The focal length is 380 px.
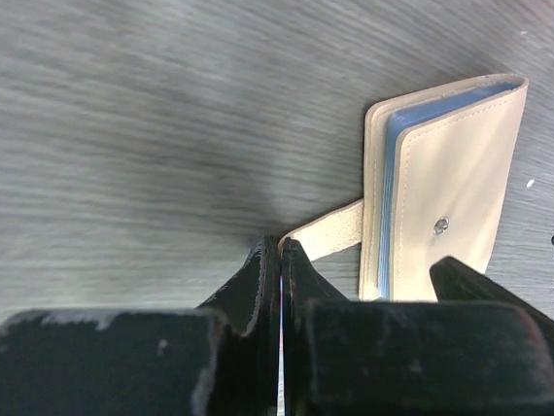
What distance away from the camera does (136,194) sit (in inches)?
4.78

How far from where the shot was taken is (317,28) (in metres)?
0.121

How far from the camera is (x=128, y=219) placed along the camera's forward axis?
0.124 meters

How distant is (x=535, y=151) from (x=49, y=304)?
24.2 cm

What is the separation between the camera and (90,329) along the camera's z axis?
3.4cm

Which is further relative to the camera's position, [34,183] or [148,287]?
[148,287]

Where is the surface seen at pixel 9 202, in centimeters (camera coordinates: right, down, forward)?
(-7.4, -0.2, 10.7)

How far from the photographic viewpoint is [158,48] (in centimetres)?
10.4

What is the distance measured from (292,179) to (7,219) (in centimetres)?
9.0

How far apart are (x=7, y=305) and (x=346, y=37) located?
13.9cm

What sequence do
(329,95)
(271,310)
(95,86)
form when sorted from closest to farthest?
(271,310) < (95,86) < (329,95)

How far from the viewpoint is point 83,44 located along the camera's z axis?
9.7cm

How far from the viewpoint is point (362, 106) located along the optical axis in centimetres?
14.3

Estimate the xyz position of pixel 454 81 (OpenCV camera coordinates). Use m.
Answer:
(0.075, -0.054, 0.157)

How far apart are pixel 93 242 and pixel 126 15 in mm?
68

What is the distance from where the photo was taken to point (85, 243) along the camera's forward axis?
0.121 m

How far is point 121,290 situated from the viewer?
0.442 feet

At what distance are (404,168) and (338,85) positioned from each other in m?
0.040

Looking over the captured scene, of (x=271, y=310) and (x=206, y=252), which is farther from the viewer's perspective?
(x=206, y=252)

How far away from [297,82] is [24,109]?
0.260 ft

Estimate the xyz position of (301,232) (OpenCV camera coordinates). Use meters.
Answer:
(0.010, 0.010, 0.156)

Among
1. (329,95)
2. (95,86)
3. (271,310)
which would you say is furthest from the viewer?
(329,95)

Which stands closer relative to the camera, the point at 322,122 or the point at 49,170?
the point at 49,170
